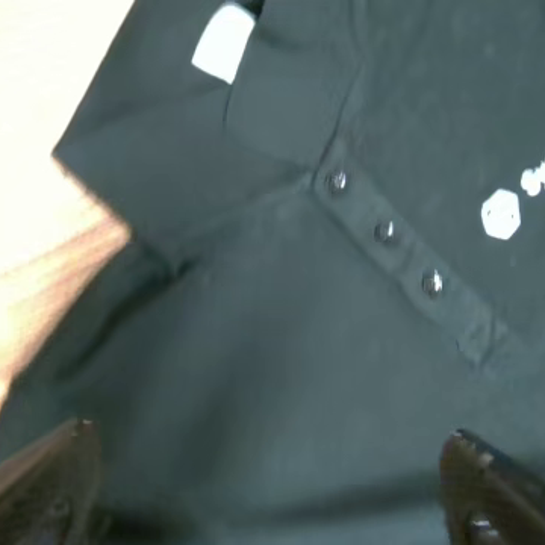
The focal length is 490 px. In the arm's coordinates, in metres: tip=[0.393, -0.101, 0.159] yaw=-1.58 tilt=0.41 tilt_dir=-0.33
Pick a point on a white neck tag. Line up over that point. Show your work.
White neck tag: at (221, 44)
Going straight down, the gripper lands at: (229, 315)
Offset right in the picture ≈ -0.004 m
Offset up in the picture ≈ 0.138 m
Picture right, in the arm's axes = (cos(yaw), sin(yaw)) = (cos(-1.58), sin(-1.58)) = (-0.009, -1.000)
Picture up, in the arm's axes = (-sin(yaw), cos(yaw)) = (1.000, -0.009)
Move = offset right × picture right + offset up × picture up = -0.004 × (-0.009, -1.000) + 0.138 × (1.000, -0.009) = (0.138, 0.003) m
Target = tip + move = (0.393, -0.101) + (0.138, 0.003) = (0.531, -0.098) m
Length of the move = √(0.138² + 0.003²) = 0.138 m
Already lined up (within 0.02 m)? 0.138 ≥ 0.02, so no
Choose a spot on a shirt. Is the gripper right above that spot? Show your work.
Shirt: at (438, 211)
Going straight down, the gripper lands at: (229, 315)
Offset right in the picture ≈ 0.114 m
Offset up in the picture ≈ 0.056 m
Picture right, in the arm's axes = (cos(yaw), sin(yaw)) = (cos(-1.58), sin(-1.58)) = (-0.009, -1.000)
Picture up, in the arm's axes = (-sin(yaw), cos(yaw)) = (1.000, -0.009)
Move = offset right × picture right + offset up × picture up = 0.114 × (-0.009, -1.000) + 0.056 × (1.000, -0.009) = (0.055, -0.115) m
Target = tip + move = (0.393, -0.101) + (0.055, -0.115) = (0.448, -0.216) m
Length of the move = √(0.055² + (-0.115)²) = 0.127 m
Lined up (within 0.02 m)? 0.127 ≥ 0.02, so no
